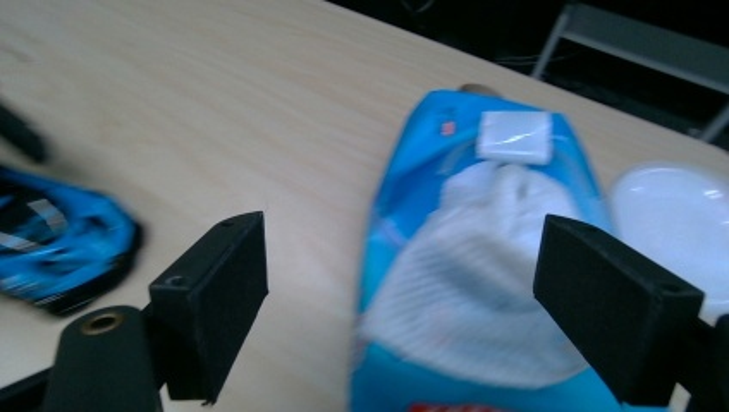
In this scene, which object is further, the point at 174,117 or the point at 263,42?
the point at 263,42

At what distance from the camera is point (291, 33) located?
44.3cm

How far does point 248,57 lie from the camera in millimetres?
393

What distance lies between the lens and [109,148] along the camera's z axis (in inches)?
10.96

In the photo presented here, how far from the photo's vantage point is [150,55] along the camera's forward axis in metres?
0.37

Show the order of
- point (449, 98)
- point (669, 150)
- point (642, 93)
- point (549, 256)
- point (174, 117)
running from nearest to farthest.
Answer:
1. point (549, 256)
2. point (449, 98)
3. point (174, 117)
4. point (669, 150)
5. point (642, 93)

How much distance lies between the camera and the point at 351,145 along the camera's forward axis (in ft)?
1.02

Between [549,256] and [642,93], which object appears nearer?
[549,256]

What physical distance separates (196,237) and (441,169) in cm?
15.5

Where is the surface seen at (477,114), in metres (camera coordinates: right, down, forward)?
(0.072, -0.058, 0.237)

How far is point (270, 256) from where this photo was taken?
23.0 centimetres

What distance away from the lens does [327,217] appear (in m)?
0.26

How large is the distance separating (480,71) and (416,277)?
1.159 ft

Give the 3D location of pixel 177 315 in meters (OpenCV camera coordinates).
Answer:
(-0.031, 0.018, 0.062)

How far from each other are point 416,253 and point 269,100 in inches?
9.63

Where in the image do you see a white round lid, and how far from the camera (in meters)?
(671, 196), 0.279 meters

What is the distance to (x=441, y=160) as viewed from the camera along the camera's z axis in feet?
0.70

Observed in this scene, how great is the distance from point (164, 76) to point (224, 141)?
0.387ft
